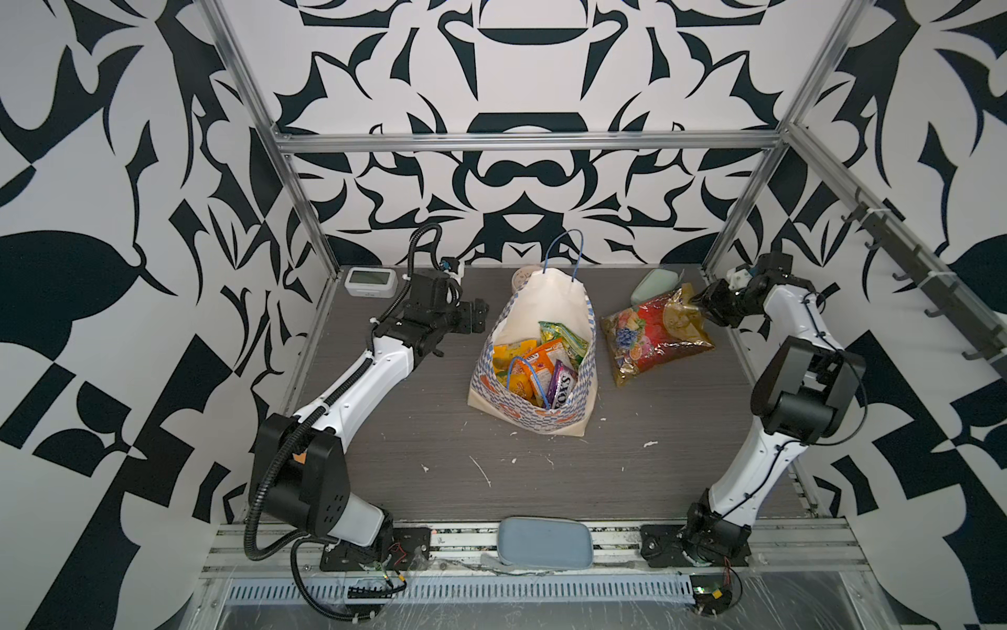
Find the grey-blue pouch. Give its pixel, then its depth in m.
(524, 543), 0.733 m
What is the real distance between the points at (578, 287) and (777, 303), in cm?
35.6
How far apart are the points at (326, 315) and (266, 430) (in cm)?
80.0
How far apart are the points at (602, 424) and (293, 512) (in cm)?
67.0
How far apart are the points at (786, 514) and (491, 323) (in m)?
0.70
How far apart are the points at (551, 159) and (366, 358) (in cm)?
72.1
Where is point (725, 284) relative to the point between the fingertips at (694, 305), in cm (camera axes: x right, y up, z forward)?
2.4, 4.6, -9.4
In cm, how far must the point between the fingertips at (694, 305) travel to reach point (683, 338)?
10.8
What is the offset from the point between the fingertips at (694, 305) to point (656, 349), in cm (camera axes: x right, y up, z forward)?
-11.0, -10.2, -4.7
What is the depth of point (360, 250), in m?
1.23
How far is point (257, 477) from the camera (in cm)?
44.5
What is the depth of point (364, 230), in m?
1.19
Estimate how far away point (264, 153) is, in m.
0.95
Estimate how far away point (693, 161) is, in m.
1.02
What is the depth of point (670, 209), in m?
1.14
